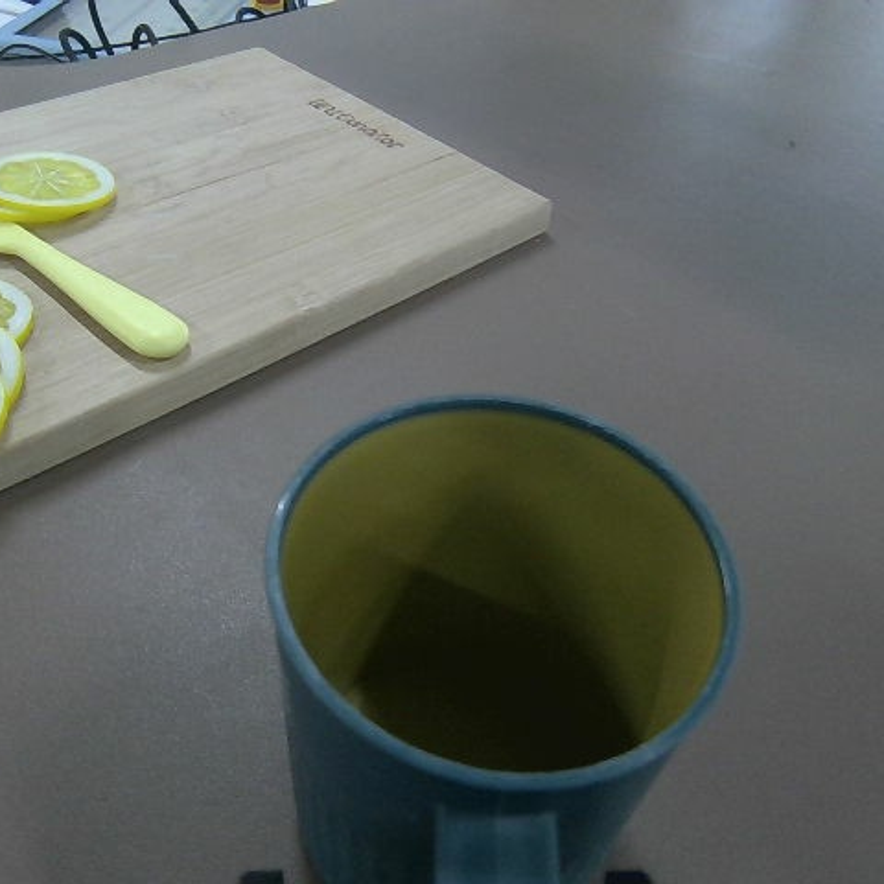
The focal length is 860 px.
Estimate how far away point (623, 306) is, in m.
0.376
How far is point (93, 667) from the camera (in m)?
0.237
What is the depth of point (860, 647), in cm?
25.3
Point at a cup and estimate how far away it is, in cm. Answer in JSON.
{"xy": [503, 597], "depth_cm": 21.0}
